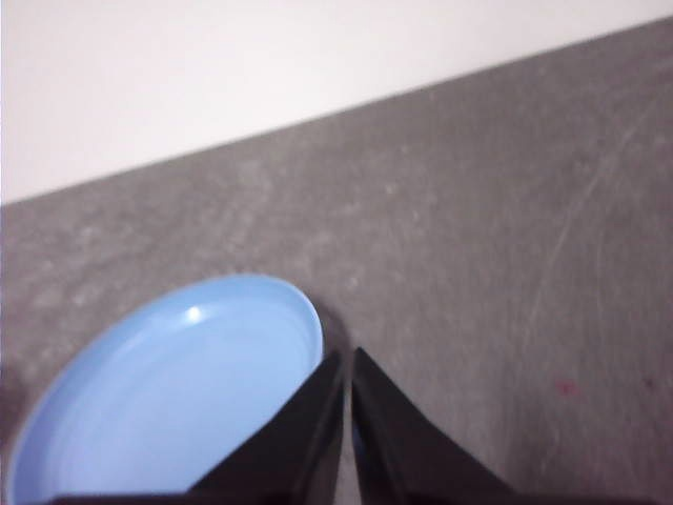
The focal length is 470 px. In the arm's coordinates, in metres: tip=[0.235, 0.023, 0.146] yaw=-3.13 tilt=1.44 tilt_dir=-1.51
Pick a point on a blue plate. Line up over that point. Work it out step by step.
Blue plate: at (179, 399)
Going straight down, the gripper lands: below the picture
Gap right in the picture ≈ -0.156 m
Gap up in the picture ≈ 0.135 m
Picture right, in the arm's axes = (cos(yaw), sin(yaw)) = (cos(-3.13), sin(-3.13)) = (-1.000, -0.012)
Picture up, in the arm's axes = (-sin(yaw), cos(yaw)) = (0.012, -1.000)
Move = gap right * picture right + gap up * picture up = -0.156 * (-1.000, -0.012) + 0.135 * (0.012, -1.000) = (0.158, -0.133) m
New position = tip + move = (0.235, 0.023) + (0.158, -0.133) = (0.393, -0.110) m
Length of the move = sqrt(0.158^2 + (-0.133)^2) = 0.207 m
Already lined up (within 0.02 m)? 0.207 >= 0.02, so no
